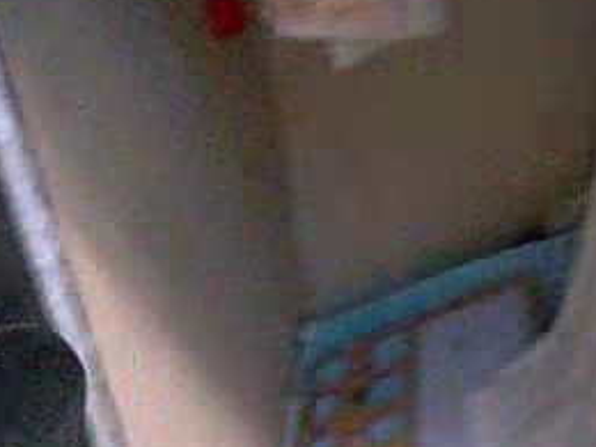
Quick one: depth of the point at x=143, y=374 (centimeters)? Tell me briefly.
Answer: Around 48.1 cm.
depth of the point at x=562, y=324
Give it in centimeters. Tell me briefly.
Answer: 61.3 cm from the camera.
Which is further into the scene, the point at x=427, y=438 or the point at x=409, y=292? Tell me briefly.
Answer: Farther: the point at x=409, y=292
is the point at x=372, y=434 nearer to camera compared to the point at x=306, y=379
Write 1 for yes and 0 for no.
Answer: 1
